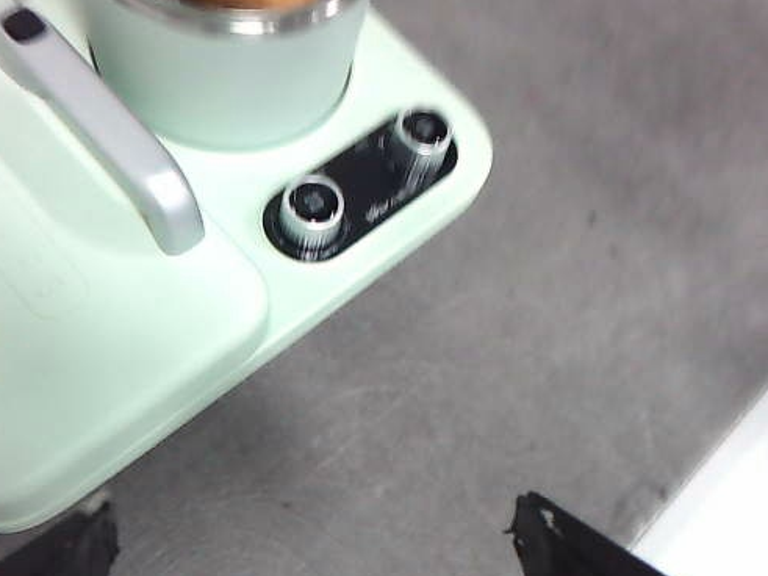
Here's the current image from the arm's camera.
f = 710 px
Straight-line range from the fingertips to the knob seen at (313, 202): 269 mm.
